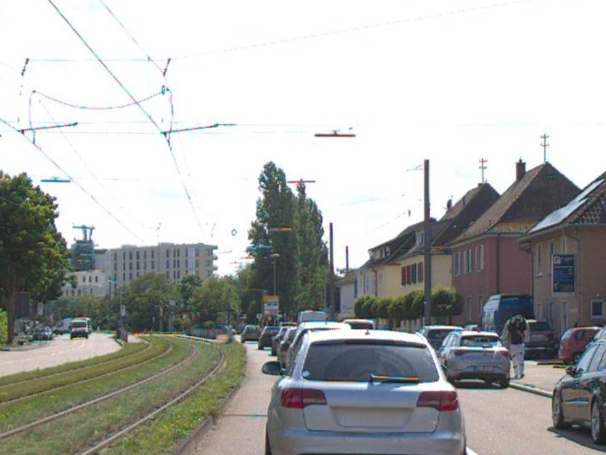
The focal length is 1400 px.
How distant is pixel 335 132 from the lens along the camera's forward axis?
57227mm

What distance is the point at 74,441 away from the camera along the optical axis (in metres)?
16.6

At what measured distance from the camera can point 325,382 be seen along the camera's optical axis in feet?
38.4

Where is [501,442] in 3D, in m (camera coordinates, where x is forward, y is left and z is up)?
(18.66, -2.67, -2.75)

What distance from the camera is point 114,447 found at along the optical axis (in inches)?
625

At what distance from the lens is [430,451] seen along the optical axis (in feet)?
38.0

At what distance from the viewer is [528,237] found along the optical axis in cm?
6931

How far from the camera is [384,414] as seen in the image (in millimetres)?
11779

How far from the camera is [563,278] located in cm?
6253

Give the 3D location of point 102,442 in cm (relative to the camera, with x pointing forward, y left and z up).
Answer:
(1643, 235, -241)

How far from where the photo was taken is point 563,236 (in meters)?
65.5
